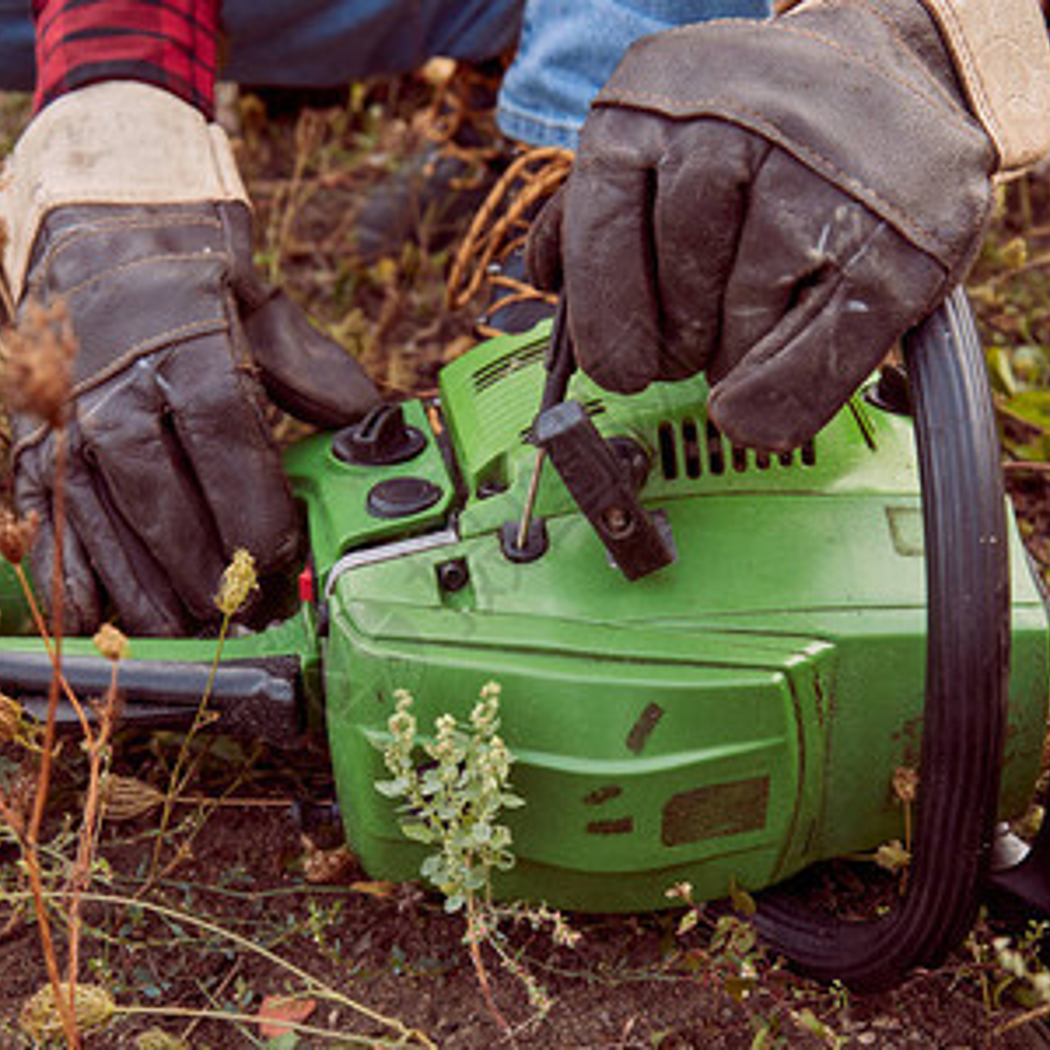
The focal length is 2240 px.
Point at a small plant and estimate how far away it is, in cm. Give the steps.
Position in the image: (467, 827)
Endpoints: (404, 691), (537, 1020)
Size in pixels = √((537 - 404)² + (1020 - 691)²) = 355 px
Actual size ≈ 12.0 cm
Distance = focal length × actual size / size in pixels = 2240 × 12.0 / 355 = 75.7 cm
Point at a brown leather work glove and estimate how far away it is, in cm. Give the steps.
Position in the image: (159, 358)
Endpoints: (124, 85), (187, 631)
Size in pixels = √((187 - 124)² + (631 - 85)²) = 550 px
Actual size ≈ 21.0 cm
Distance = focal length × actual size / size in pixels = 2240 × 21.0 / 550 = 85.5 cm
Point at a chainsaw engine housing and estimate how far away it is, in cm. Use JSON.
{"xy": [593, 652], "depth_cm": 76.6}
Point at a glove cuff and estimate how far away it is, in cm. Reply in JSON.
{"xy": [110, 162], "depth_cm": 88.3}
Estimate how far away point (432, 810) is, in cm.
75.8
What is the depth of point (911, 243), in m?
0.697
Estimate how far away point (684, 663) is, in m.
0.763
